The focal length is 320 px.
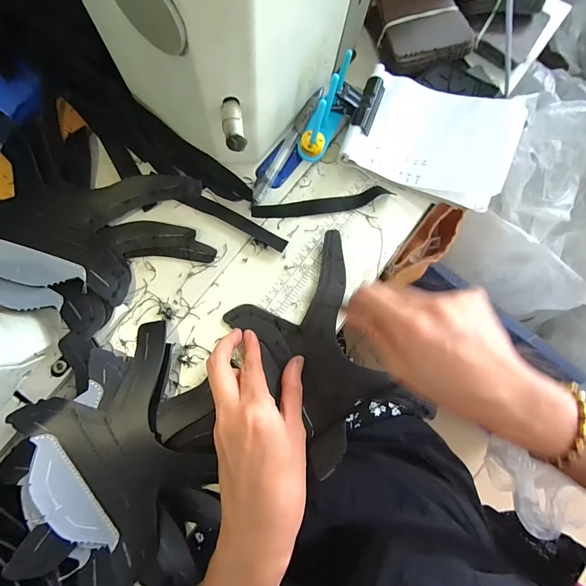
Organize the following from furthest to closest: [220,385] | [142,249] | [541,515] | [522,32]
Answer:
1. [541,515]
2. [522,32]
3. [142,249]
4. [220,385]

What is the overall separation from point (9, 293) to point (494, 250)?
0.522 metres

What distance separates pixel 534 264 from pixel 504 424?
30.2 cm

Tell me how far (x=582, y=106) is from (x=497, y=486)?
53.2 cm

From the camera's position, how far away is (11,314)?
249mm

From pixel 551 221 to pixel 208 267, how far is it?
1.517 feet

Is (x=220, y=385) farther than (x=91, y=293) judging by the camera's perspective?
No

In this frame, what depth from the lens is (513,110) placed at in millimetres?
287

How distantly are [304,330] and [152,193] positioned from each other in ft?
0.589

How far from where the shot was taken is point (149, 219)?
28.9 centimetres

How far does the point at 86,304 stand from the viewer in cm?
25.9

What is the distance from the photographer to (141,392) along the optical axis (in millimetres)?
248

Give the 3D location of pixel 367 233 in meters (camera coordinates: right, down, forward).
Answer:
(0.069, -0.055, 0.296)

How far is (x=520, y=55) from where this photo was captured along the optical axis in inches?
13.18

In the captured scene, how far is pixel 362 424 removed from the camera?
41.4 centimetres

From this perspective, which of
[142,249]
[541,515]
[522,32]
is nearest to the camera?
[142,249]

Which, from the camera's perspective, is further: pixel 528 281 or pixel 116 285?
pixel 528 281

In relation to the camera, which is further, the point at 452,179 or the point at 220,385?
the point at 452,179

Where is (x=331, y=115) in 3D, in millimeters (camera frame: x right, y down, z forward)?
(38, -173, 314)

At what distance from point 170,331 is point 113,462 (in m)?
0.103

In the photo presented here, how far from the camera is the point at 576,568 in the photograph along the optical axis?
387mm

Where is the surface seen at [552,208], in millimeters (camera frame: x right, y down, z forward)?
(343, -111, 423)

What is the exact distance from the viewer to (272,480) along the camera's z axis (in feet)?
0.627
